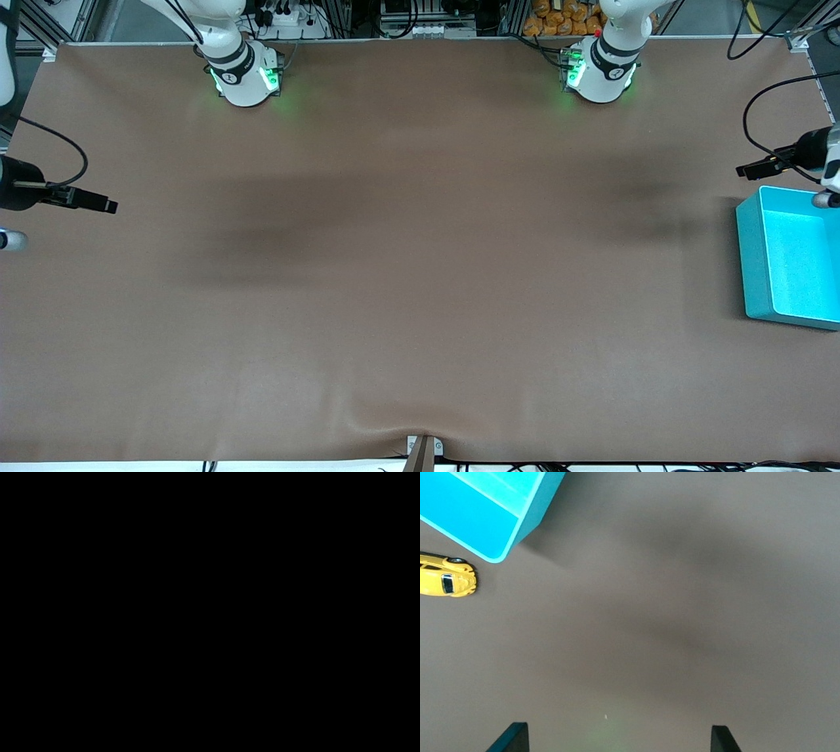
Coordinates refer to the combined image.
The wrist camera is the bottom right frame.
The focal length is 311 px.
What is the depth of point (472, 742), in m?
0.552
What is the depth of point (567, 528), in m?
0.354
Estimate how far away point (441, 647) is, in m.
0.455
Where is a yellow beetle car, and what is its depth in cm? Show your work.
Pixel: (431, 573)
Edge pixels: (426, 595), (434, 554)
Apparent size = sqrt((434 - 426)^2 + (595 - 554)^2) = 42 px
Real size ≈ 5.2 cm
Depth = focal length * real size / apparent size = 311 * 5.2 / 42 = 38.5 cm
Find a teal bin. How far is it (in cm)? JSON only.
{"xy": [477, 478], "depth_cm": 33.4}
